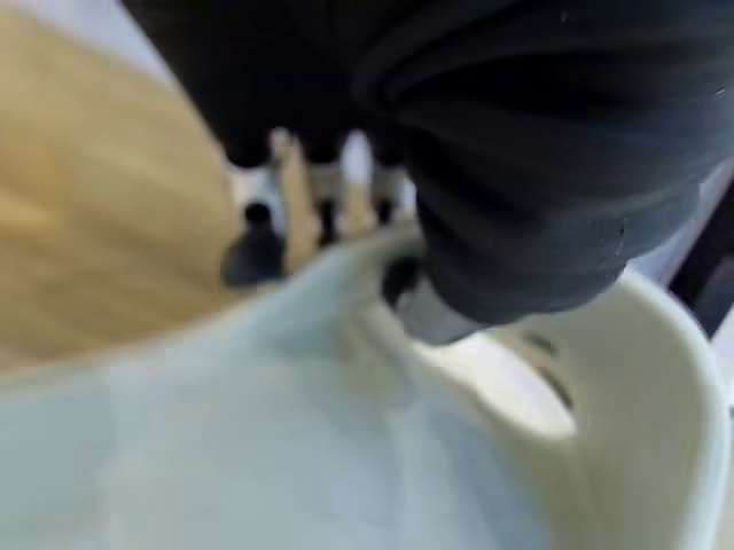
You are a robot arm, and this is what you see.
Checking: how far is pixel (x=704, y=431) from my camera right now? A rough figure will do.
9 cm from the camera.

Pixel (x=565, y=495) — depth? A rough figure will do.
I'd say 10 cm.

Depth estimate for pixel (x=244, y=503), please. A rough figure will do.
Maybe 9 cm.

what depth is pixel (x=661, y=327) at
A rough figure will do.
Its depth is about 9 cm.

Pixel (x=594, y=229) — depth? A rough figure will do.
It's roughly 5 cm from the lens.

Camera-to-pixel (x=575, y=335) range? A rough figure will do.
Around 11 cm.

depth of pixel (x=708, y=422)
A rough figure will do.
It's roughly 9 cm from the lens.

